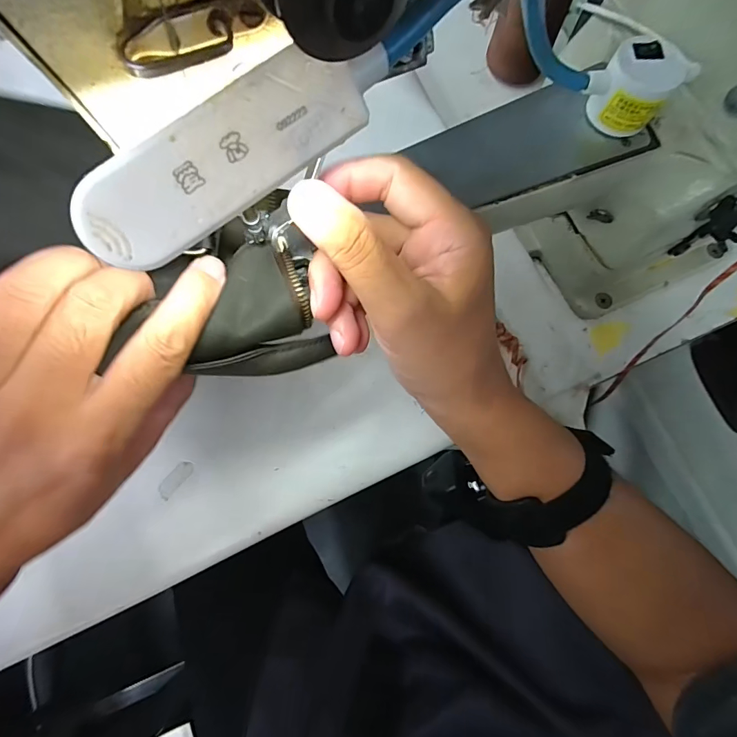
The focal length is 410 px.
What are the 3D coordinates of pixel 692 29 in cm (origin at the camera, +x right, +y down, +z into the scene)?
(17.6, -18.4, 22.2)

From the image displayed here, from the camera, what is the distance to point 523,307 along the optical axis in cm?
34.8

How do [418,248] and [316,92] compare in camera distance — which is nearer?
[316,92]

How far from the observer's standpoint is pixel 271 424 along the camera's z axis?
1.085ft

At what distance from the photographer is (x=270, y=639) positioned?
1.318 ft

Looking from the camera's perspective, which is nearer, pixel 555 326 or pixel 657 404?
pixel 555 326

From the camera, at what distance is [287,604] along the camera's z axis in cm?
42.7

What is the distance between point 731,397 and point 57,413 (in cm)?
69.2

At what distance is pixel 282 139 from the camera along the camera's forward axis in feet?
0.334

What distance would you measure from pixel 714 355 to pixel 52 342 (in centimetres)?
70.3

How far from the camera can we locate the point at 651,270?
369mm

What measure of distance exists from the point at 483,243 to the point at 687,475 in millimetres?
544

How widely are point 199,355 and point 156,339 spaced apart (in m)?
0.028

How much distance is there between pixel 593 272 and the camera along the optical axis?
1.130 feet

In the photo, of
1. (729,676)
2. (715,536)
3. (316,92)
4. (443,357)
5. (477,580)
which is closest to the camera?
(316,92)

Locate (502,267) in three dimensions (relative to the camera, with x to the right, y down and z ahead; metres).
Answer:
(0.117, -0.088, 0.357)

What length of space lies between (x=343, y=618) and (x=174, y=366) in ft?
1.331

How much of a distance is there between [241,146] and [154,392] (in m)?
0.103

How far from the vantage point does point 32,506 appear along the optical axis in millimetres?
152

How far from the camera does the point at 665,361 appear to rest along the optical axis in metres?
0.550

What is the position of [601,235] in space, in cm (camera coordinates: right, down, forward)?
(17.6, -10.0, 30.9)

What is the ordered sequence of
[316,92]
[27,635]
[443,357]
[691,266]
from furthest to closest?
[691,266] → [27,635] → [443,357] → [316,92]
